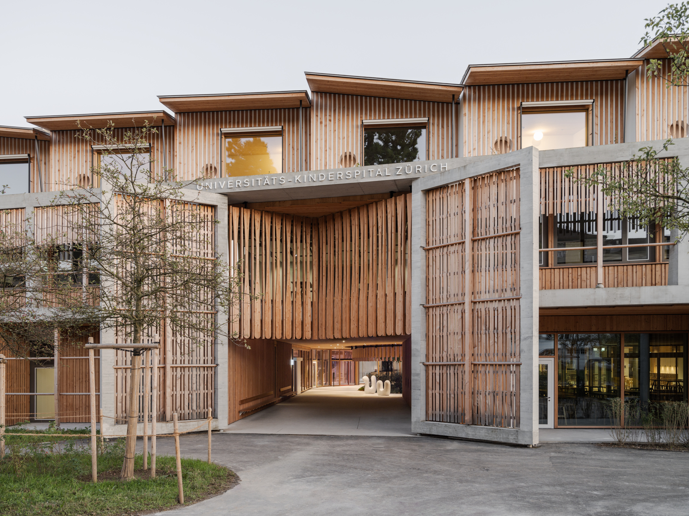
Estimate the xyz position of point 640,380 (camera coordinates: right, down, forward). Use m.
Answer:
(8.11, 3.38, 15.19)

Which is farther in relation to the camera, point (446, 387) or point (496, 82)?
point (496, 82)

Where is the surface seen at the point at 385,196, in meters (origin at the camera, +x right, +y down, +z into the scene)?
(1.18, -1.77, 15.85)

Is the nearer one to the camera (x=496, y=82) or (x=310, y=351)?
(x=496, y=82)

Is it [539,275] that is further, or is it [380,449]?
[539,275]

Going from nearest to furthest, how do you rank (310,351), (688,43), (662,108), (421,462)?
1. (421,462)
2. (688,43)
3. (662,108)
4. (310,351)

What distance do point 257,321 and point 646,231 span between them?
10599 millimetres

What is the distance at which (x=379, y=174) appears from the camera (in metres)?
14.7

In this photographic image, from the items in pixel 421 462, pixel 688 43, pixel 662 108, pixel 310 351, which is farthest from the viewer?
pixel 310 351

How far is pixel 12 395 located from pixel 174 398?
684 cm

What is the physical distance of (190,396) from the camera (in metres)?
14.4

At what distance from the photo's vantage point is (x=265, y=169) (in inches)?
719

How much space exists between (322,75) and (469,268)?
7.77 metres

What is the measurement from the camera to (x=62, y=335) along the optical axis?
1585 centimetres

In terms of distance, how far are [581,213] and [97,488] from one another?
475 inches

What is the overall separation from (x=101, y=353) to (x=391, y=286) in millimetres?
7712

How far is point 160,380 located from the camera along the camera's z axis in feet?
46.6

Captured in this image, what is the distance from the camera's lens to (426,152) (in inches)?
692

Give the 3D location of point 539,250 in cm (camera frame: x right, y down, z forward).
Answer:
(495, -18, 1405)

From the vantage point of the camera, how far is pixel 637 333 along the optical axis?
15.3m

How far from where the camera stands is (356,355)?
2964 cm

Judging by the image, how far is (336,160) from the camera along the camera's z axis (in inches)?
690

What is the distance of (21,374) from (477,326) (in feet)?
46.5
